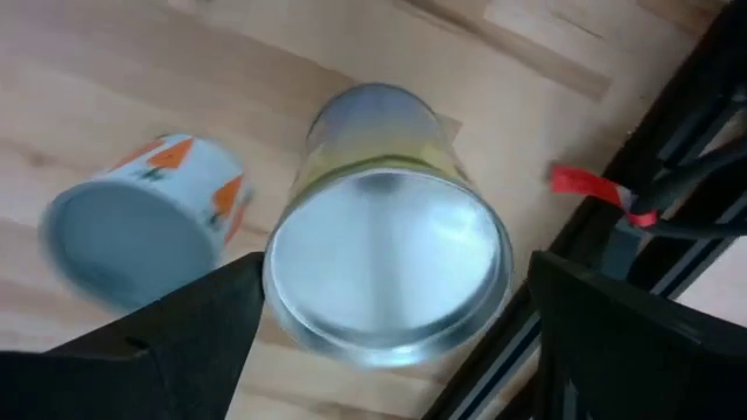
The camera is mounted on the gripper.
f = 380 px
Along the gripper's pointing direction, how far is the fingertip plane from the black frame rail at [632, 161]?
78 mm.
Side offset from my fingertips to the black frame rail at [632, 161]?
111 mm to the right, roughly.
